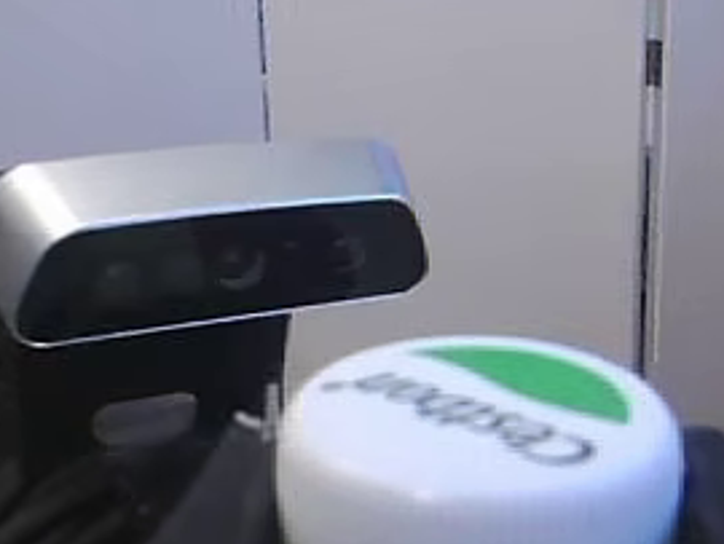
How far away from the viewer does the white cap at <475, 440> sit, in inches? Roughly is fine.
4 in from the camera.
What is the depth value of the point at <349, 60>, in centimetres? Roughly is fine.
Around 137 cm.
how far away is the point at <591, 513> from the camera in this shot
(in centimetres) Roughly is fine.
That's 9 cm.
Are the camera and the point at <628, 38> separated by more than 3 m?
No.
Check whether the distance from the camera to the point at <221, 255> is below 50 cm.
Yes.
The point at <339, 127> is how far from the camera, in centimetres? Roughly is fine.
Somewhere near 140 cm.
